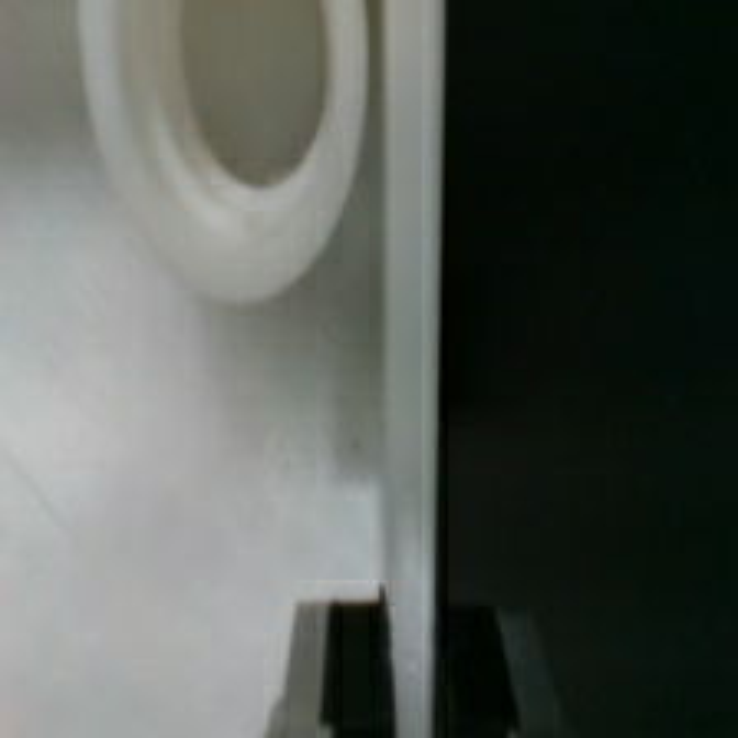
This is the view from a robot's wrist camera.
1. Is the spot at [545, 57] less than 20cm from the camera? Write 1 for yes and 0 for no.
1
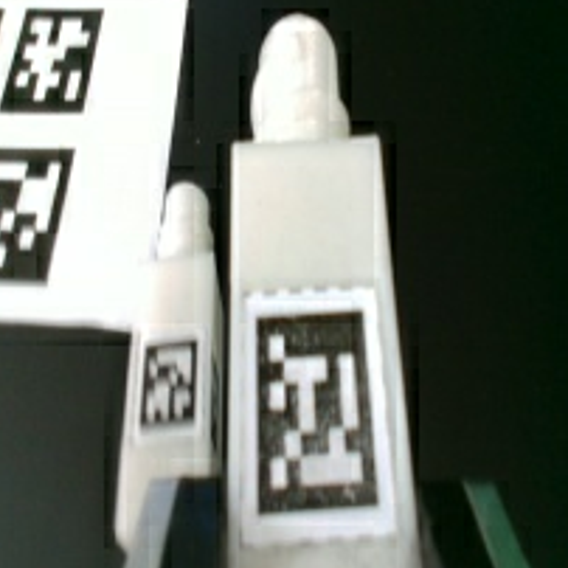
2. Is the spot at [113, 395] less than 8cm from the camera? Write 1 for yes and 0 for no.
0
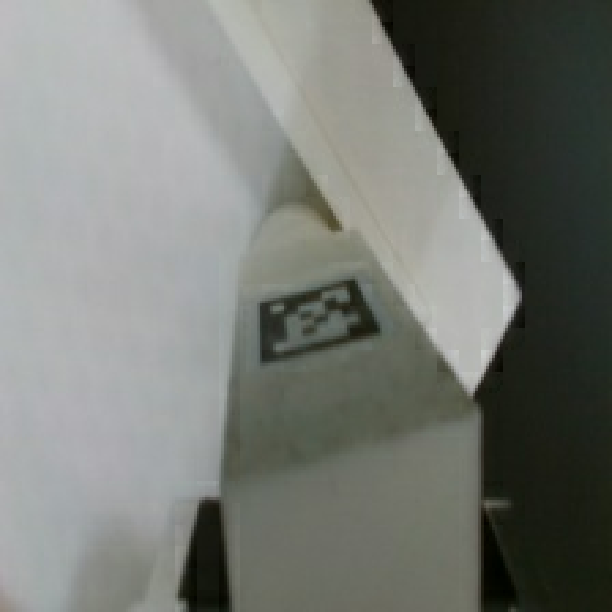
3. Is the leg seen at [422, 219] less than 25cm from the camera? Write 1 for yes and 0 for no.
1
